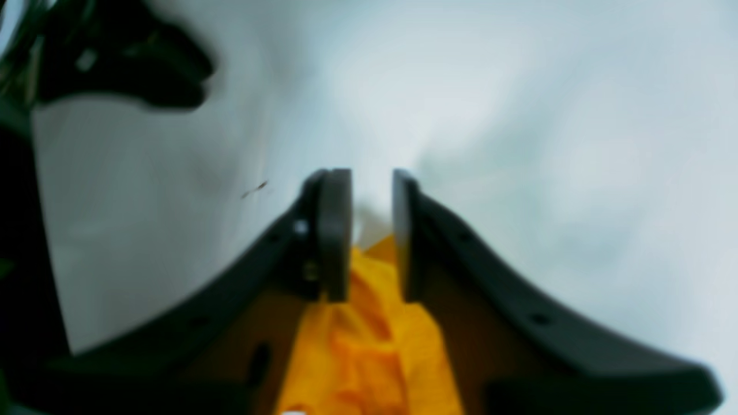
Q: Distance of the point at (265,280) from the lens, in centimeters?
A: 6.9 centimeters
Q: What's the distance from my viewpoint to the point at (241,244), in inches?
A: 10.4 inches
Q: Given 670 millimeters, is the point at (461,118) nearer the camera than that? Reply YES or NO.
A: YES
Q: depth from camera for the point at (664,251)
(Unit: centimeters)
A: 20.9 centimeters
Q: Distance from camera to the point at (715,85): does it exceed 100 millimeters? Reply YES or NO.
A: YES
